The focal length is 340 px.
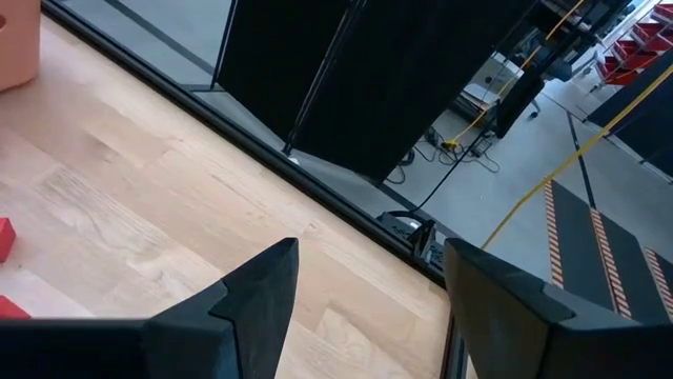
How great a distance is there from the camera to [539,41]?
8.483 feet

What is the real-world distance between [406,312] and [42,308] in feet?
1.20

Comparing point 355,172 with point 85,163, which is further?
point 355,172

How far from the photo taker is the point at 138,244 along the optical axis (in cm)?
33.6

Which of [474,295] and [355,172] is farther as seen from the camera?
[355,172]

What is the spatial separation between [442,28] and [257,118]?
995 millimetres

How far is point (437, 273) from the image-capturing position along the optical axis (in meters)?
0.47

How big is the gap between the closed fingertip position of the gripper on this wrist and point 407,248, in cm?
38.2

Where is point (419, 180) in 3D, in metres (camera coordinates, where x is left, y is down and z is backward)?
(-0.498, -0.067, -2.108)

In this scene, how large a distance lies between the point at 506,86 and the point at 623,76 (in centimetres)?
374.3

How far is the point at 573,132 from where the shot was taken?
4231 mm

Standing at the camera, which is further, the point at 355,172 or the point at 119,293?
the point at 355,172

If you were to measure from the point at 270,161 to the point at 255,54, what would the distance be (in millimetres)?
1287

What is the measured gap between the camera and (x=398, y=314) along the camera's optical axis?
0.42 metres

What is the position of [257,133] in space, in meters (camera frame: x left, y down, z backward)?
(0.414, -0.294, -1.717)

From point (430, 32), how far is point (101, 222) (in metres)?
1.24

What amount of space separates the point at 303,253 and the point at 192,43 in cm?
195.7

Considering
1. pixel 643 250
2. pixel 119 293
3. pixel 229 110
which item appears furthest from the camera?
pixel 643 250

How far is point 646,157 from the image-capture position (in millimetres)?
4454

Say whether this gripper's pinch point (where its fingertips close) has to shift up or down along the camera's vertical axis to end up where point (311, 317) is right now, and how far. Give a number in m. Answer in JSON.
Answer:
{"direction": "down", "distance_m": 0.119}

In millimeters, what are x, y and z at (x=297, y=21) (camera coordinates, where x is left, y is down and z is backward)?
(169, -685, -1363)

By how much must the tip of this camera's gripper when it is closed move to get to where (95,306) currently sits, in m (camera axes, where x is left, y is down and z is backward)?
(0.221, 0.081, -0.180)

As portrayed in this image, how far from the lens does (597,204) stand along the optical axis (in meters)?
3.12

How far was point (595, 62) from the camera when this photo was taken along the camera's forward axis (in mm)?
5276

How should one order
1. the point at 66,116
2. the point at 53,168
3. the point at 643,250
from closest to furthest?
the point at 53,168
the point at 66,116
the point at 643,250

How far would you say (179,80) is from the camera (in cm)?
170.6

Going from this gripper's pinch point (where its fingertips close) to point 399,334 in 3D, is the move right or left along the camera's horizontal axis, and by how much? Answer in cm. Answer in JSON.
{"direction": "right", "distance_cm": 6.1}
